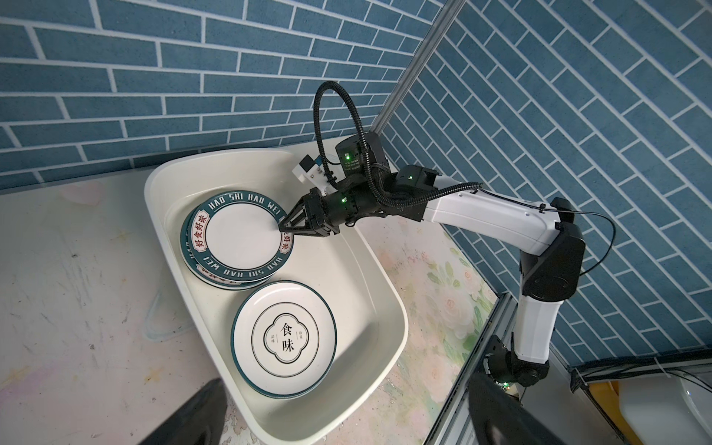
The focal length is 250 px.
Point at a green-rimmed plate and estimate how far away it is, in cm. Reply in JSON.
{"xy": [241, 246], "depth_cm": 47.3}
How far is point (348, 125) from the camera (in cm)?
84.7
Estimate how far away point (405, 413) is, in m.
0.49
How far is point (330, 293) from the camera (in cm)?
53.6
